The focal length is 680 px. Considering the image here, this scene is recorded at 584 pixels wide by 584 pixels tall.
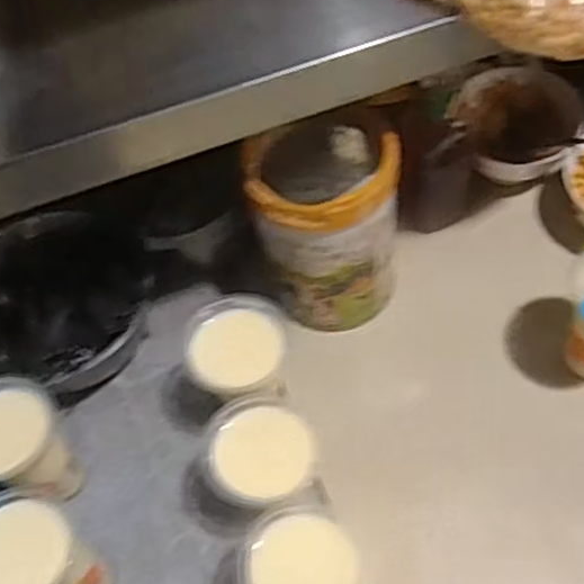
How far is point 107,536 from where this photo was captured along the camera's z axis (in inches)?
23.85

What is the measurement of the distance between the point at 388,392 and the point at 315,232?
7.25 inches

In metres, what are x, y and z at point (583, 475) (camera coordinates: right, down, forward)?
(0.261, 0.163, 0.564)

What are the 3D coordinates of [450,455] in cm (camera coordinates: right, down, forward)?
(14.8, 15.2, 60.2)

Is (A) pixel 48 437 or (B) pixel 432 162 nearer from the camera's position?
(A) pixel 48 437

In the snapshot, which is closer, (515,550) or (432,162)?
(515,550)

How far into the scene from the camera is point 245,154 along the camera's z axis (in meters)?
0.60

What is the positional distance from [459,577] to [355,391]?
0.667ft

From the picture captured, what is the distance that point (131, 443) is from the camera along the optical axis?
66.0cm

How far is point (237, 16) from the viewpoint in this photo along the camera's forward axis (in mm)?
603

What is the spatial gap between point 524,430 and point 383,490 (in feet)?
0.48

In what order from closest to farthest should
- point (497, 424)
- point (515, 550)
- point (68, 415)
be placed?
point (515, 550) → point (497, 424) → point (68, 415)

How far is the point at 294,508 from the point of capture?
0.49m

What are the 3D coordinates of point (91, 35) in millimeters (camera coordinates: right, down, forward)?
(-145, -183, 559)

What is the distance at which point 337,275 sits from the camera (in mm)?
615

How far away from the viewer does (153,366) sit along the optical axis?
70.0 centimetres

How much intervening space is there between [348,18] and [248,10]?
82mm

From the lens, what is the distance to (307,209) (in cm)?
55.2

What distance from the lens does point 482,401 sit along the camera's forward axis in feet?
2.07

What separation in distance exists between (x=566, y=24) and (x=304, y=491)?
1.229 feet

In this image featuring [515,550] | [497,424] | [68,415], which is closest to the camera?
[515,550]

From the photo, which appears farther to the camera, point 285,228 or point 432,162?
point 432,162

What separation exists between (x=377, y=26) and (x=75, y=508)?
500 mm
